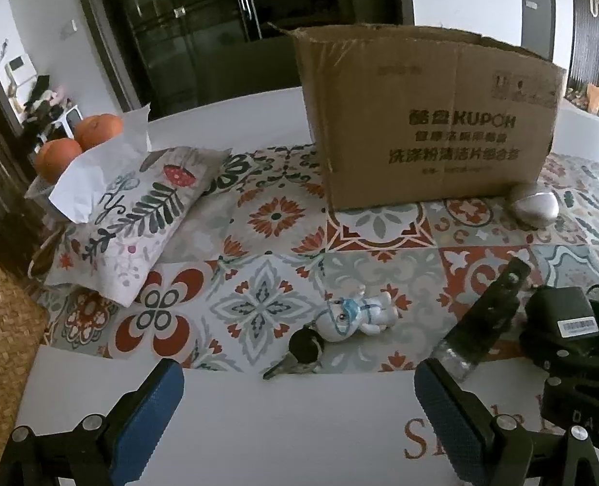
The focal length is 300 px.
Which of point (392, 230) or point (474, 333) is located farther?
point (392, 230)

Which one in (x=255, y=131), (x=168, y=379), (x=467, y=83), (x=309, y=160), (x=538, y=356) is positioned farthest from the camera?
(x=255, y=131)

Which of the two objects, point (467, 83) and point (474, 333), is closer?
point (474, 333)

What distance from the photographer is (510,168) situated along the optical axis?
0.227m

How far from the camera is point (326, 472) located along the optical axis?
12.7 cm

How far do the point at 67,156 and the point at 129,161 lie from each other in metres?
0.166

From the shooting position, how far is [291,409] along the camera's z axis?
157 millimetres

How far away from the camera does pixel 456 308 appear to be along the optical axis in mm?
183

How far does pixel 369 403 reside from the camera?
152mm

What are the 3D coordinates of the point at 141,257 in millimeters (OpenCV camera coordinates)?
(-134, 10, 228)

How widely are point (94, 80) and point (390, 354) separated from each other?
190.5 cm

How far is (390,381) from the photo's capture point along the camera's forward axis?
0.159m

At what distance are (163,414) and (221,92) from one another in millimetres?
721

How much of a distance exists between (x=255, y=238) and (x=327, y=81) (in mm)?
146

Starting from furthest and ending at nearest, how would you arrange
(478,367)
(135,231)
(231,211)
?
(231,211) → (135,231) → (478,367)

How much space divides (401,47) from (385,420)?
23.8 centimetres

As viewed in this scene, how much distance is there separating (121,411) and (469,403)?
0.105 m

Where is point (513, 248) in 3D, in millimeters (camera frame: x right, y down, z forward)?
(185, -1, 209)

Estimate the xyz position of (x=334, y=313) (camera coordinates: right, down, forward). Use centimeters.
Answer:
(2.1, 4.1, 16.9)

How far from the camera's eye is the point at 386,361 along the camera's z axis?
0.168 meters

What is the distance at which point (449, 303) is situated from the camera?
18.7 centimetres

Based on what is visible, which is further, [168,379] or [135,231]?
[135,231]

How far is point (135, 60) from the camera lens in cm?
125.4
